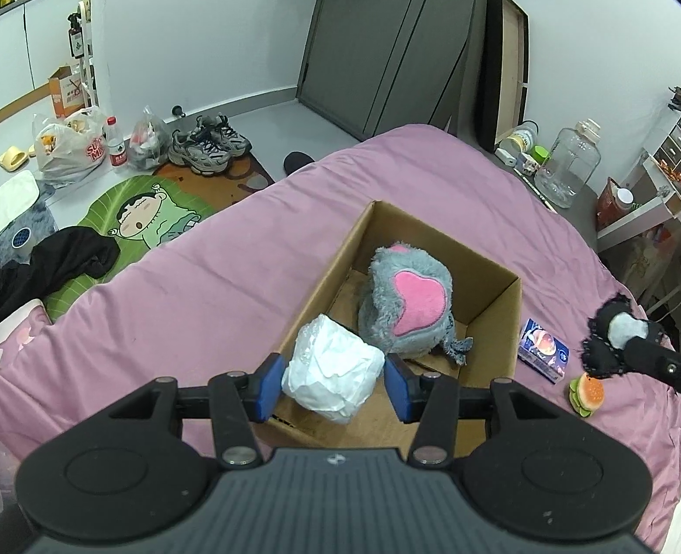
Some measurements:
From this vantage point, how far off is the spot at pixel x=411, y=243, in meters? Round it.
0.28 m.
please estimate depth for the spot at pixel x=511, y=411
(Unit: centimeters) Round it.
7 cm.
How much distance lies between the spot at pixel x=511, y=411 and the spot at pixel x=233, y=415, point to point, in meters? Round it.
0.07 m.
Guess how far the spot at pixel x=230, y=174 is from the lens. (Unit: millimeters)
1007 mm.
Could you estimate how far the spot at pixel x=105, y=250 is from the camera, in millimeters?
716 mm.
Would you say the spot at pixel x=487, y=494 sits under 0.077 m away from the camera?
Yes.
